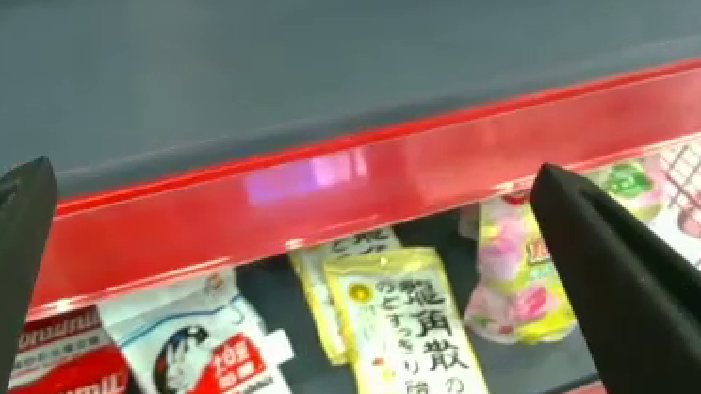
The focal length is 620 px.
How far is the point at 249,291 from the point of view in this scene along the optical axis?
26.18 inches

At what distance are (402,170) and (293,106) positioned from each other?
48 millimetres

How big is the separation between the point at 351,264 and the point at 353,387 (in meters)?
0.132

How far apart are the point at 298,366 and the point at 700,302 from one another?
54.6 cm

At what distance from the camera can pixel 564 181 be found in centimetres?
12.9

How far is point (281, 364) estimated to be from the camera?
0.612 m

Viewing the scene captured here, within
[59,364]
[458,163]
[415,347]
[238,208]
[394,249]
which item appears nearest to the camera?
[238,208]

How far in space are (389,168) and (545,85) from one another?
0.248ft

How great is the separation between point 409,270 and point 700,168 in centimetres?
29.6

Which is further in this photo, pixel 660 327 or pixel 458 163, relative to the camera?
pixel 458 163

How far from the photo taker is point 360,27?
284mm

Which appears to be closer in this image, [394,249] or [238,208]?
[238,208]

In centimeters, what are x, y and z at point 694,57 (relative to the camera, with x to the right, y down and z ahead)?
(14.4, -5.9, 29.0)

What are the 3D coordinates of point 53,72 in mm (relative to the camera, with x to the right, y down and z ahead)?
(-126, -53, 247)

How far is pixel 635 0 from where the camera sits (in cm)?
31.9

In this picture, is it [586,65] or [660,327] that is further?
[586,65]

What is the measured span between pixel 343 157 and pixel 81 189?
3.70 inches

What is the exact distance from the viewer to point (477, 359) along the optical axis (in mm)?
649

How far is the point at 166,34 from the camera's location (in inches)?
10.67

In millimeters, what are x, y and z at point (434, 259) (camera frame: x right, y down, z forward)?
(89, 70, 702)

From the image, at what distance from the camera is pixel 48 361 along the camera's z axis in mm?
541

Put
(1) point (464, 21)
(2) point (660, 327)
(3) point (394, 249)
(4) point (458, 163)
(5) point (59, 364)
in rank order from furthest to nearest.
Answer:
(3) point (394, 249)
(5) point (59, 364)
(1) point (464, 21)
(4) point (458, 163)
(2) point (660, 327)

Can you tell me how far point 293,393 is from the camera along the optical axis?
0.593 meters
